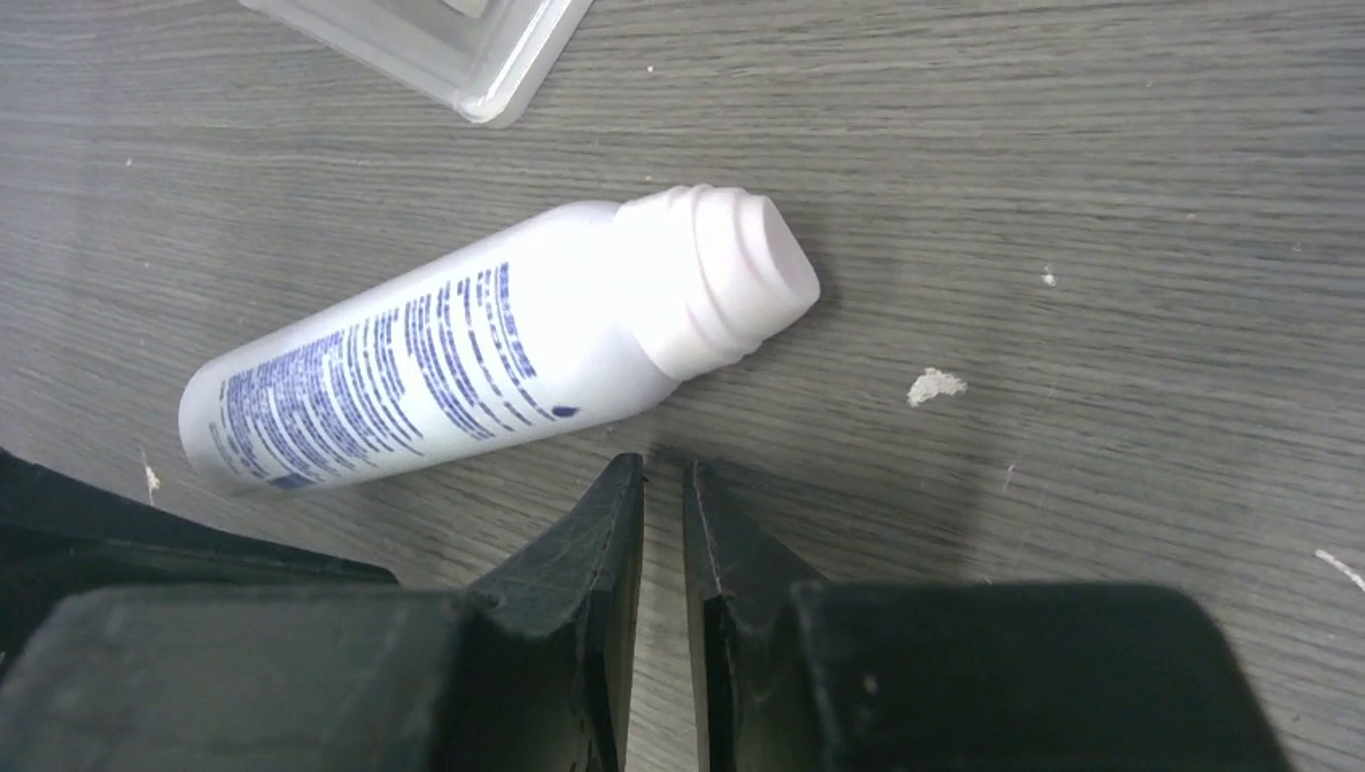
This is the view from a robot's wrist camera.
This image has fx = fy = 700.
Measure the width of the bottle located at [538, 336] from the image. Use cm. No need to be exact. About 4 cm.
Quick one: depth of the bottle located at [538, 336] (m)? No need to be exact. That's 0.12 m.
